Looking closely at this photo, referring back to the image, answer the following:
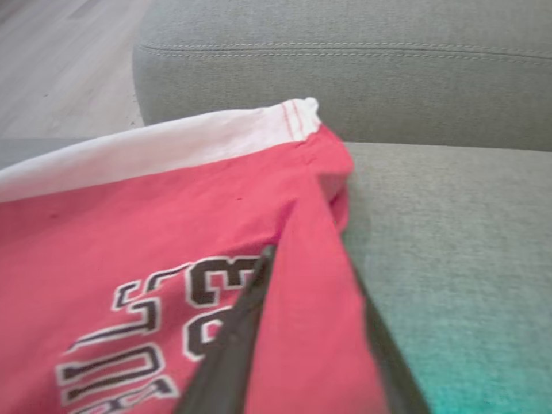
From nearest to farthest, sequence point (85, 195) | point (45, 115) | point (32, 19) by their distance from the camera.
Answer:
point (85, 195) → point (45, 115) → point (32, 19)

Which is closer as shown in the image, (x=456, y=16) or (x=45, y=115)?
(x=456, y=16)

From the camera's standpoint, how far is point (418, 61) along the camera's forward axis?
0.767 feet

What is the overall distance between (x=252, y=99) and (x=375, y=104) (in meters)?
0.116

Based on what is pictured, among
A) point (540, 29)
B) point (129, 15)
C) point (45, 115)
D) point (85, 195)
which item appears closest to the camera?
point (85, 195)

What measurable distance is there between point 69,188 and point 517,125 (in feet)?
1.073

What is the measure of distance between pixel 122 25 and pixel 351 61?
4.049 ft

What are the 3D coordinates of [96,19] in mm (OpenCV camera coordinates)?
(-716, -749, 1222)

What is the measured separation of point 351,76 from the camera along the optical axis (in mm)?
253

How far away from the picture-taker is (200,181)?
0.461ft

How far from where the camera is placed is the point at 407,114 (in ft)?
0.828

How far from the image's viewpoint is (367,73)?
24.8 centimetres

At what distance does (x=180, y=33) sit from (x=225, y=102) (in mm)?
77

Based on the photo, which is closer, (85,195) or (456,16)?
(85,195)

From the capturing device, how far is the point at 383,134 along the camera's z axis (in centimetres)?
26.6

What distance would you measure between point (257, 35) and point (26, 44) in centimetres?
143.8

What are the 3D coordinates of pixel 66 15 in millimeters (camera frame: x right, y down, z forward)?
(-895, -817, 1302)

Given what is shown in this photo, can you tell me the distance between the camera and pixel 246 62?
0.274m

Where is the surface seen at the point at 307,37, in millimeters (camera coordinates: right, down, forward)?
(28, -147, 256)

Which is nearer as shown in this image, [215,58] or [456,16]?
[456,16]

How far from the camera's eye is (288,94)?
27.5cm

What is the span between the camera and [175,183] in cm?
14.2

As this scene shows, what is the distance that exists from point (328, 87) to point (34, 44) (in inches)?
57.64
